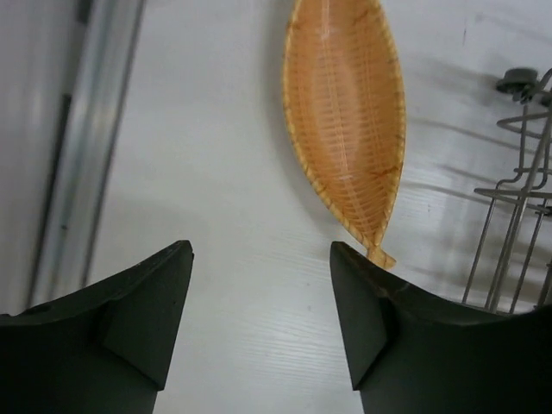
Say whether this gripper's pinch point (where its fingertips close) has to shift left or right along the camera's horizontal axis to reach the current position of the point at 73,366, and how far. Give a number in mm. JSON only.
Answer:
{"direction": "left", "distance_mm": 30}

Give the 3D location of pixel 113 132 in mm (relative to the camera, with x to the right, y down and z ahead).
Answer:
(-142, -69, 290)

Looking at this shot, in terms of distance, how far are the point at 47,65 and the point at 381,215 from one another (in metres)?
0.333

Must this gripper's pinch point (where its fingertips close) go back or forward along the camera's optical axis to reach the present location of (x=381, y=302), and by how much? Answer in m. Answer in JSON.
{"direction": "back", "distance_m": 0.070}

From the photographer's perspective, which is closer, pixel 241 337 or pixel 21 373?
pixel 21 373

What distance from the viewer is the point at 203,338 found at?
319 mm

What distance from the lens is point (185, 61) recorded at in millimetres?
287

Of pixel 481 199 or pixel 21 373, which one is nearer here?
pixel 21 373

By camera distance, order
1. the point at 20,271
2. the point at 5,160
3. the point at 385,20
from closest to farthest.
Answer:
the point at 385,20, the point at 5,160, the point at 20,271

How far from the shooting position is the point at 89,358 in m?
0.067

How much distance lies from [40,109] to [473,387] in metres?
0.386

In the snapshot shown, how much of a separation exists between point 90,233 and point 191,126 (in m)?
0.132

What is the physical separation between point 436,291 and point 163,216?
0.937ft

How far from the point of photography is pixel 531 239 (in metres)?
0.359

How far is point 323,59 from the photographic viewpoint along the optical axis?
29.4 cm

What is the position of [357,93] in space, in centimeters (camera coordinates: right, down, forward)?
(7.2, -10.6, 30.2)

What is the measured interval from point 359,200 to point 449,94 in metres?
0.143

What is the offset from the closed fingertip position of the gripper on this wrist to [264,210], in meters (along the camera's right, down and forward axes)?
(-0.007, -0.018, 0.164)

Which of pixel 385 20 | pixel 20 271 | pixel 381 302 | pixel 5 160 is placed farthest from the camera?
pixel 20 271

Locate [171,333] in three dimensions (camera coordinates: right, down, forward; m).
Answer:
(-0.038, 0.043, 0.118)

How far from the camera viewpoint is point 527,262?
361 mm

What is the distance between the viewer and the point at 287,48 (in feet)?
0.873

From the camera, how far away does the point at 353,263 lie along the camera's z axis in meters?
0.110

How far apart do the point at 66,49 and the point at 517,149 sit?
0.459 meters

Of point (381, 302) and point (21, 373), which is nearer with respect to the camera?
point (21, 373)

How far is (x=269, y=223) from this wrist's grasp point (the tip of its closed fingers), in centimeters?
16.6

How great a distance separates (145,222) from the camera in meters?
0.298
